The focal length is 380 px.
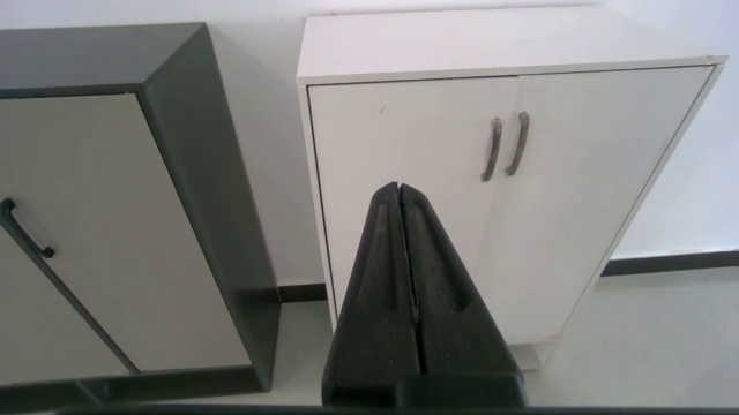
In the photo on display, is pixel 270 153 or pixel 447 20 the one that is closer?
pixel 447 20

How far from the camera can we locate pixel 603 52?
45.2cm

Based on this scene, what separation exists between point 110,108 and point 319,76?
0.238m

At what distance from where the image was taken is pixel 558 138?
1.583ft

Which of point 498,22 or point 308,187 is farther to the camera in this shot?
point 308,187

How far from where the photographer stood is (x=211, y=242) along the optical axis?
581mm

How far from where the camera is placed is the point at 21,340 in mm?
661

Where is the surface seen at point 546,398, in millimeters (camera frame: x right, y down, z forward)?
(404, 426, 854)

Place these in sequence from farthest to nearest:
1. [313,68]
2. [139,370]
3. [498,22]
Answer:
[139,370] → [498,22] → [313,68]

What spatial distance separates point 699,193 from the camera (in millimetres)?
923

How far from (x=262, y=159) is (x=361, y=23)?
344mm

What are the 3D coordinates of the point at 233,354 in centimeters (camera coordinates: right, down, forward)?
(-27.5, 28.6, 75.0)

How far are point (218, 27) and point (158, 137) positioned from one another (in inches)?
10.79

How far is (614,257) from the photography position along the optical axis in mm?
1059

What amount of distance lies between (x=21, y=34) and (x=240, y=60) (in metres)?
0.316

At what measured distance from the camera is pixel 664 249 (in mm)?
1059

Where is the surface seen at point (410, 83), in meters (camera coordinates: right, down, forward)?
(0.045, -0.145, 0.419)

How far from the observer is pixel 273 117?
0.719 metres

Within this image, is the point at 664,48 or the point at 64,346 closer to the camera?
the point at 664,48

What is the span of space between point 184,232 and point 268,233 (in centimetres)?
36.5

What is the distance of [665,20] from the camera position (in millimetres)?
653

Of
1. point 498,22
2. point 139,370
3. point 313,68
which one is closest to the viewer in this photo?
point 313,68

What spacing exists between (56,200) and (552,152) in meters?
0.657
